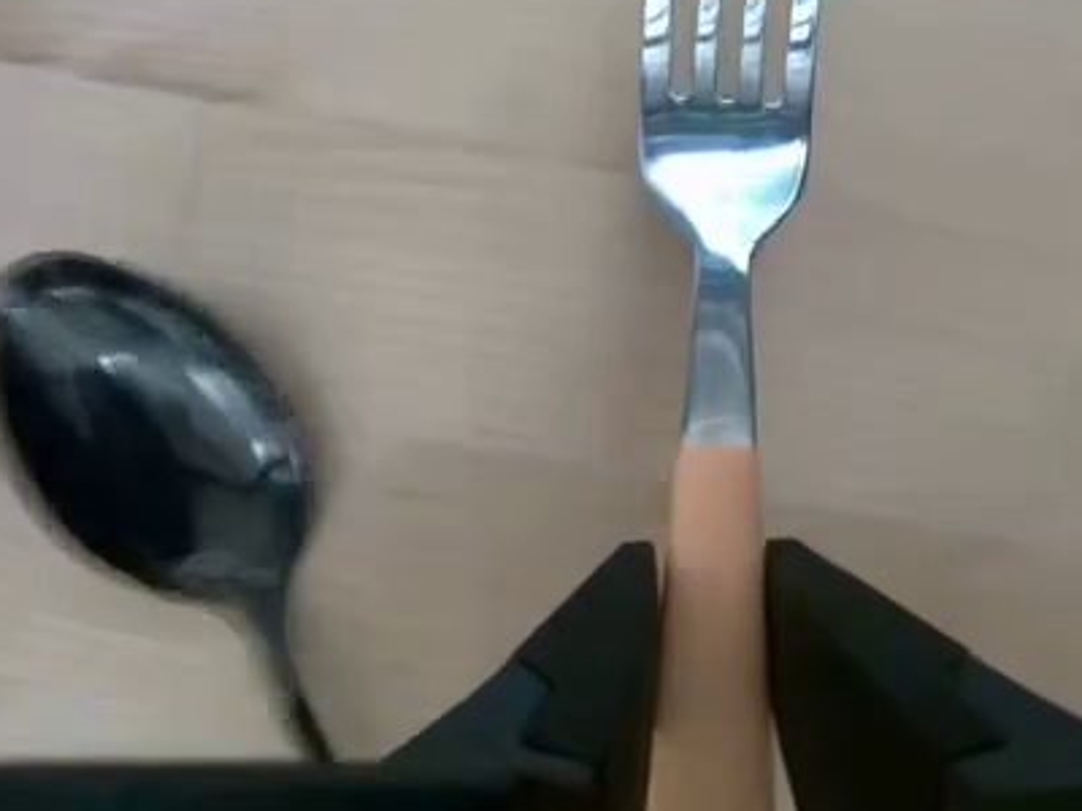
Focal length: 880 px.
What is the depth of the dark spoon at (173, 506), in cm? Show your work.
Actual size ≈ 3.2 cm
Edge pixels: (115, 566), (279, 401)
Size in pixels = √((279 - 115)² + (566 - 401)²) = 233 px
Distance from the camera = focal length · actual size / size in pixels = 880 · 3.2 / 233 = 12.1 cm
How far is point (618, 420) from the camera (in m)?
0.136
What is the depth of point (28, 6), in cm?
13.4
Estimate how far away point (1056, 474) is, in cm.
13.8
